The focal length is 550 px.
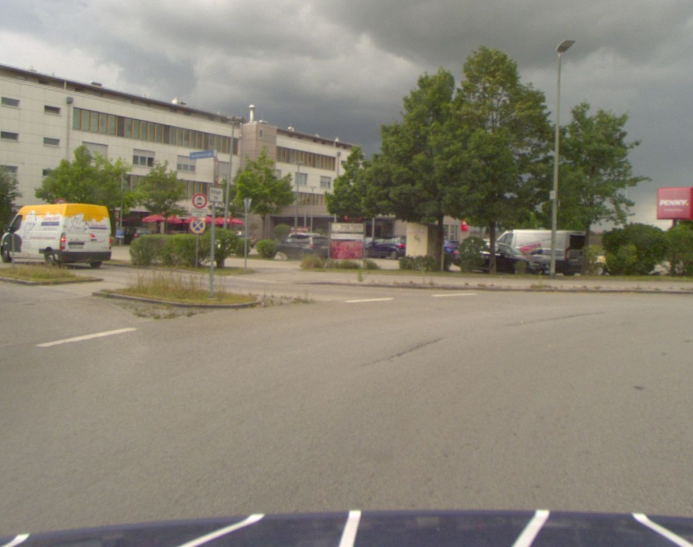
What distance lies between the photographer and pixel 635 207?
74.1ft

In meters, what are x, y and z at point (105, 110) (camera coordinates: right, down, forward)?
(-22.91, -15.59, 52.26)

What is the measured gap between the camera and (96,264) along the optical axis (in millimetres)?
21505

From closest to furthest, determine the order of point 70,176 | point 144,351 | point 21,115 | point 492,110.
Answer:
point 144,351 < point 492,110 < point 70,176 < point 21,115

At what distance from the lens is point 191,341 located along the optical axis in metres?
8.32

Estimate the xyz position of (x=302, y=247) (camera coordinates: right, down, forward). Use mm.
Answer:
(-2422, -1483, 30836)

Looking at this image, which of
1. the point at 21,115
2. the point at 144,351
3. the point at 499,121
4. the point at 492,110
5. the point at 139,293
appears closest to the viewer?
the point at 144,351

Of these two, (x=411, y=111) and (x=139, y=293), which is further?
(x=411, y=111)

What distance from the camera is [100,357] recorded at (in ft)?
24.1

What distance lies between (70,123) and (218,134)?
17089mm

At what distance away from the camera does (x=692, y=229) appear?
24781mm

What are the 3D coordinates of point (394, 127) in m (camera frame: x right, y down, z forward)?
(1.96, -5.88, 21.86)

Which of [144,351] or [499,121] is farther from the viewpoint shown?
[499,121]

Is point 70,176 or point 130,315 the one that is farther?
point 70,176

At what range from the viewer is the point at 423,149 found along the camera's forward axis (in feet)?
67.4

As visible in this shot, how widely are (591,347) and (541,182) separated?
14053 millimetres

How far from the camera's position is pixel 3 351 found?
7.63 meters

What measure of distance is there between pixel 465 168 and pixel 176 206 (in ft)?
117

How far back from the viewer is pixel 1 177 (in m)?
38.5

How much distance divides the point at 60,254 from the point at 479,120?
16005mm

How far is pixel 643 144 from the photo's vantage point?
22272 mm

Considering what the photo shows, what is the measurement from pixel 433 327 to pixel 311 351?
3.10 m

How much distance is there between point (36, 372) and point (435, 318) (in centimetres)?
708
